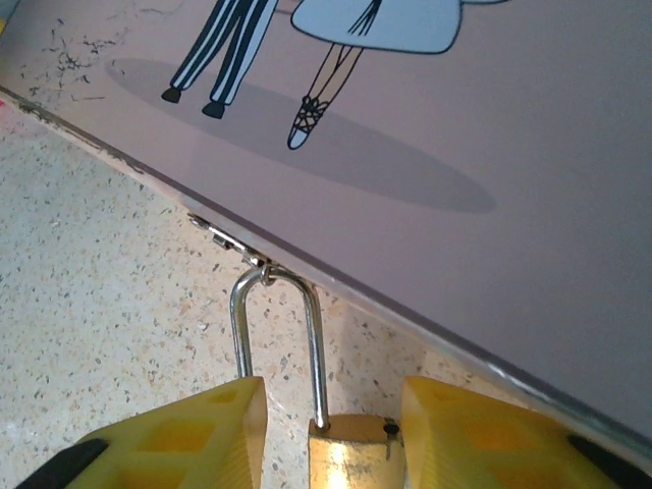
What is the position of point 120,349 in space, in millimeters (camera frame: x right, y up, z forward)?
(-102, -50, 195)

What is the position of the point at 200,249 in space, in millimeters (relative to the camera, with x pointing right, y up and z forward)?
(-60, 0, 189)

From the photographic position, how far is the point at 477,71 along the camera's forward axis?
63mm

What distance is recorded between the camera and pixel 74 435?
19.4 centimetres

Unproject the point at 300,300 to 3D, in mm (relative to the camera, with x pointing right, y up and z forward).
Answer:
(-11, -21, 162)

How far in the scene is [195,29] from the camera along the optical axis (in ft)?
0.304

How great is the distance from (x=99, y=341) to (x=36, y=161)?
0.146m

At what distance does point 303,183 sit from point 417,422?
0.050 m

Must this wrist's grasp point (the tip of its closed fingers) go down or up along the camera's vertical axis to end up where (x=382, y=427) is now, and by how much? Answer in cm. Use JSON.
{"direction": "down", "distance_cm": 2.3}

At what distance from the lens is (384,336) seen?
144mm

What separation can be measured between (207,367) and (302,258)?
0.124 metres

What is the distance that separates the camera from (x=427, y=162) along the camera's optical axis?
6.4cm

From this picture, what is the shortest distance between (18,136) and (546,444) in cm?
35.4

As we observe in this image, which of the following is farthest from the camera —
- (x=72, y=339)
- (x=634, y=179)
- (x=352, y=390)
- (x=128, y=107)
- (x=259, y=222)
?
(x=72, y=339)

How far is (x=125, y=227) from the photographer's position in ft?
0.699

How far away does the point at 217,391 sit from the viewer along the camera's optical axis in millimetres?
83

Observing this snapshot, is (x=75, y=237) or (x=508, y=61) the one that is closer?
(x=508, y=61)

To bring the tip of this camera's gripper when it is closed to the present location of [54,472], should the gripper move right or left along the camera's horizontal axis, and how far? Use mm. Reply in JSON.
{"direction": "left", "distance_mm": 41}

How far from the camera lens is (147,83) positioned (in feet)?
0.313

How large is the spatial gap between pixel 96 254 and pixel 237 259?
96mm

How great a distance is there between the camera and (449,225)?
0.198 feet

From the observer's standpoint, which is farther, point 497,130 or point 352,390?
point 352,390

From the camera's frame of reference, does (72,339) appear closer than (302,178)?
No

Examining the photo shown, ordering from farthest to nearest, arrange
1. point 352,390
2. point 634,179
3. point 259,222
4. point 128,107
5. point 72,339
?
point 72,339 > point 352,390 > point 128,107 > point 259,222 > point 634,179

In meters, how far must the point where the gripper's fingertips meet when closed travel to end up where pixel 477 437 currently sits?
0.034

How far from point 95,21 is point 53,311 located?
6.85 inches

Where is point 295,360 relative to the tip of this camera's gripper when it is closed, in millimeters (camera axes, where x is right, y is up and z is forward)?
(-14, -9, 63)
